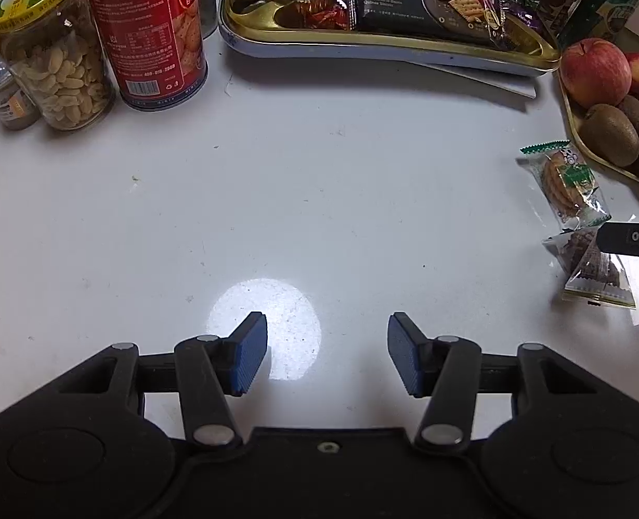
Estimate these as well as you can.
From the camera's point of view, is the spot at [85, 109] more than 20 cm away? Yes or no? Yes.
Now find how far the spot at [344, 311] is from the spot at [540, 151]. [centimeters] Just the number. 20.8
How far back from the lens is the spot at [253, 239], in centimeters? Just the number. 23.8
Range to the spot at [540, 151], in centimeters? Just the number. 27.2
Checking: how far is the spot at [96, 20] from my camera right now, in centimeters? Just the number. 18.6
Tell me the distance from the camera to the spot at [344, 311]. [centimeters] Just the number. 22.9
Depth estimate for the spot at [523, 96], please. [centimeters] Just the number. 31.5
